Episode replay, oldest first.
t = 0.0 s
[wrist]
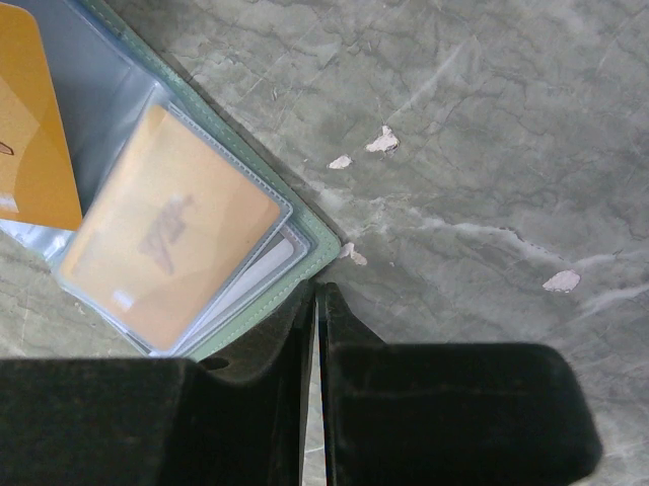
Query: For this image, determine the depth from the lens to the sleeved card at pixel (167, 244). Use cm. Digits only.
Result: 14.5
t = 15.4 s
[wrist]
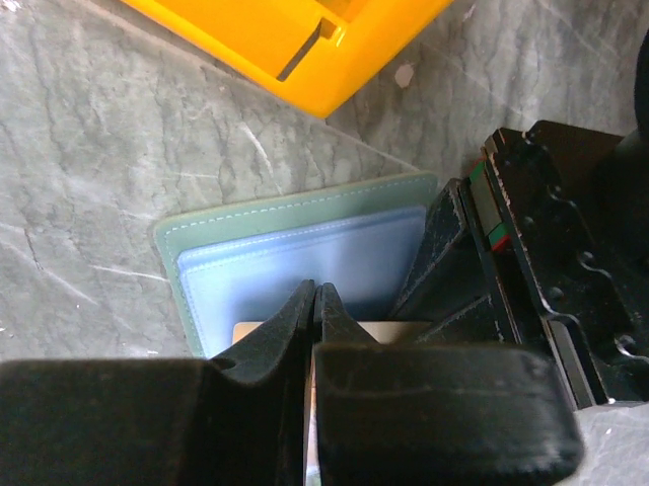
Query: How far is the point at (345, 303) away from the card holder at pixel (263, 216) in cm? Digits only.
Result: 5.2
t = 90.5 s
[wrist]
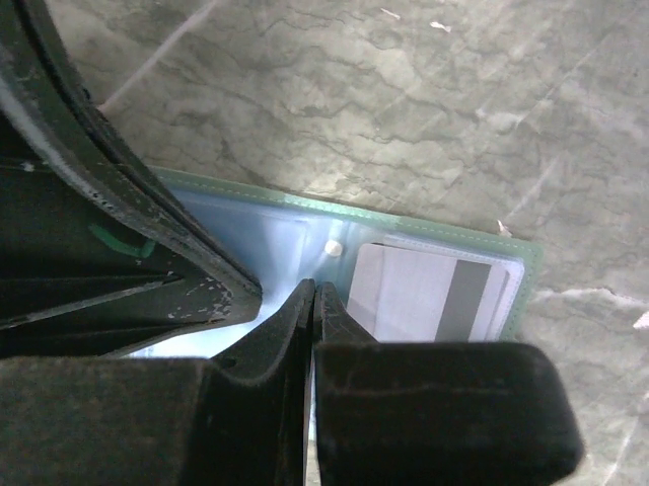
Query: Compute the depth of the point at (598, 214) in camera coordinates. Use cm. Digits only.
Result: 15.3
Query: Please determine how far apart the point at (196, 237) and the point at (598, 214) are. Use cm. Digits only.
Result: 14.8
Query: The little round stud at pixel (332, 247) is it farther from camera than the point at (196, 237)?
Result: Yes.
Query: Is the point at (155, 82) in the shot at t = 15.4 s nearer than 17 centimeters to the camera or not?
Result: Yes.
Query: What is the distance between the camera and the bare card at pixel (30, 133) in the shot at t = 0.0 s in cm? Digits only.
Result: 12.0
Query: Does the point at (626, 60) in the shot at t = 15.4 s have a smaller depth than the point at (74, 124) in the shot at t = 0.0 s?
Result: No.
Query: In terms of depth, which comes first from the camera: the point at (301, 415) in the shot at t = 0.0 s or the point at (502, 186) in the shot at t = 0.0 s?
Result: point at (301, 415) in the shot at t = 0.0 s
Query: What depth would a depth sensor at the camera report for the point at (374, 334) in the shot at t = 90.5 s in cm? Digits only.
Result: 15.6
